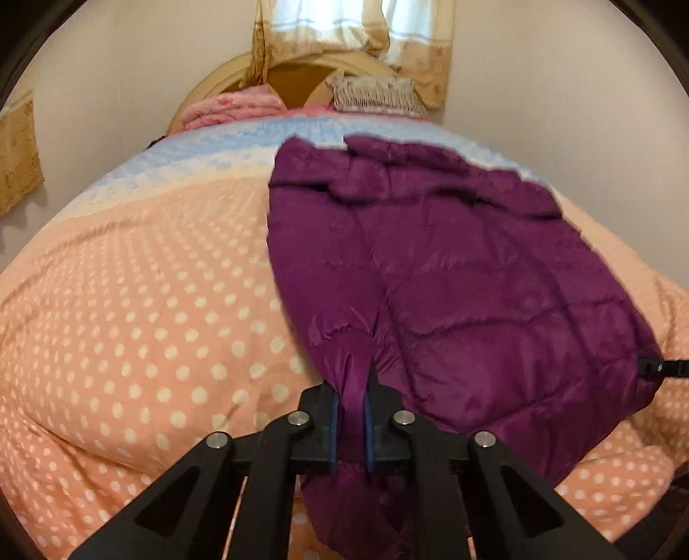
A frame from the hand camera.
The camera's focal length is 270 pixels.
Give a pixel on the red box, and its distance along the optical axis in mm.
Not in the image.
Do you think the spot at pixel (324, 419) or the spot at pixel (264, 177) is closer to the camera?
spot at pixel (324, 419)
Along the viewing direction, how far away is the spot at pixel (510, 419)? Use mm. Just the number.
117
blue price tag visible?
No.
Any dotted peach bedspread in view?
Yes.
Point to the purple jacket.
(452, 275)
